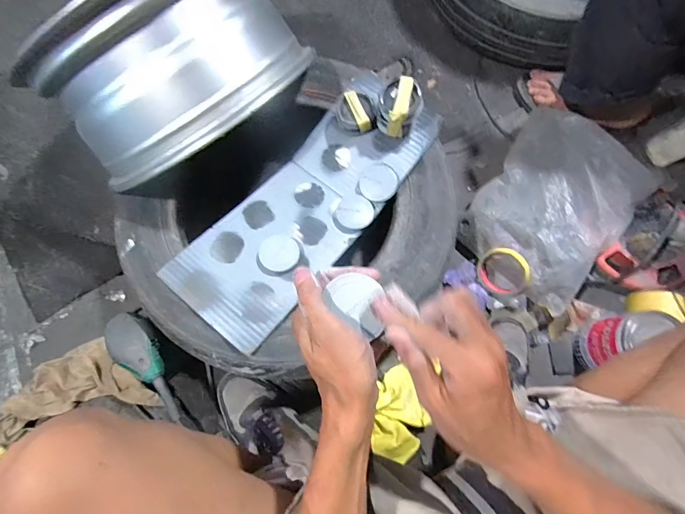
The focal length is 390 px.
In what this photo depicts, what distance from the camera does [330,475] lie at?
0.28 meters

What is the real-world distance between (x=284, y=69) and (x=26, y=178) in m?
0.62

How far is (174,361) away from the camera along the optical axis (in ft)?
2.25

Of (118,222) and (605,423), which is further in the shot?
(118,222)

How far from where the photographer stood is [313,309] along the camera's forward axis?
29.9 centimetres

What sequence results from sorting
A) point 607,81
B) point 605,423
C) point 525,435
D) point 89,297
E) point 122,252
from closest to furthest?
point 525,435, point 605,423, point 122,252, point 607,81, point 89,297

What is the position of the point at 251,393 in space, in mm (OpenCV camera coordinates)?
(-150, 225, 641)

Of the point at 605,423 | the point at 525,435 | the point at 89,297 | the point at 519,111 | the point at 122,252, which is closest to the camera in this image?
the point at 525,435

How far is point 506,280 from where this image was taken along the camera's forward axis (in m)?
0.74

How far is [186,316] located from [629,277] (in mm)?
727

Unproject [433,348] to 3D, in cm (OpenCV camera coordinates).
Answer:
(6.9, 6.9, 30.0)

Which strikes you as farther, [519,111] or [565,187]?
[519,111]

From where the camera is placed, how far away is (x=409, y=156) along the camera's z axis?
62.1cm

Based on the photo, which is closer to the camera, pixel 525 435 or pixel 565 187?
pixel 525 435

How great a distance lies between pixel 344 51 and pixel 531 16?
375 millimetres

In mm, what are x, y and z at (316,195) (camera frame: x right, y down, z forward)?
(-43, -99, 627)

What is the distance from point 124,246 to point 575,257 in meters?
0.72

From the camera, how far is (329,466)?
0.28m

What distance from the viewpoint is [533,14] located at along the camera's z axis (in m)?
0.74

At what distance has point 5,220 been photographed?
0.76 metres

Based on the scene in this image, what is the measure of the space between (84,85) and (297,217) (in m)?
0.34

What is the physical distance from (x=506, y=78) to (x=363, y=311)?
76.5 centimetres

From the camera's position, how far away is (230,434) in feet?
2.12
